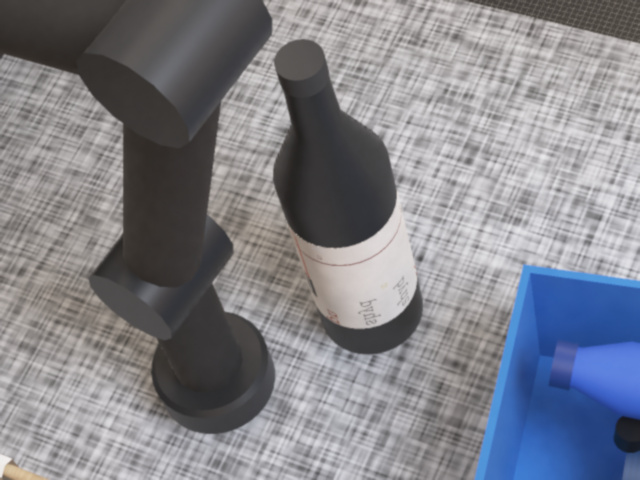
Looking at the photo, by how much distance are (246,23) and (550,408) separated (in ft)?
1.56

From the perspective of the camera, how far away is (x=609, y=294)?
108.5 centimetres

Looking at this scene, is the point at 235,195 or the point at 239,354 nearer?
the point at 239,354

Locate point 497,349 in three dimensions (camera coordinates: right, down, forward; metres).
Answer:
(0.126, 0.078, 1.196)

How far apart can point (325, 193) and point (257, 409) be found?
0.706 ft

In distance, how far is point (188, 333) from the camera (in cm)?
110.6

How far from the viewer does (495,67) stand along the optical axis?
4.347ft

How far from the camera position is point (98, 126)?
1360 mm

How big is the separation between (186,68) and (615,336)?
18.55 inches

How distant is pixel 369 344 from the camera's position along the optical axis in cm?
119.8

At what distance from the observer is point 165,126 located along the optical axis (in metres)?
0.79

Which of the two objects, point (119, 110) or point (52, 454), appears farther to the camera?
point (52, 454)

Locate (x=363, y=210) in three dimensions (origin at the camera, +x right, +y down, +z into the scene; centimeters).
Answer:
(2.7, -1.9, 105.7)

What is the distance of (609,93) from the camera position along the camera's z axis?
4.246 ft

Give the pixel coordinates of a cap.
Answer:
(627, 434)

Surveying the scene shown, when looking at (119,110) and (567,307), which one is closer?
(119,110)

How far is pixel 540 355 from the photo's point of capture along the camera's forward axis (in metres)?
1.19

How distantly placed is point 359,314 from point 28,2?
0.41 metres
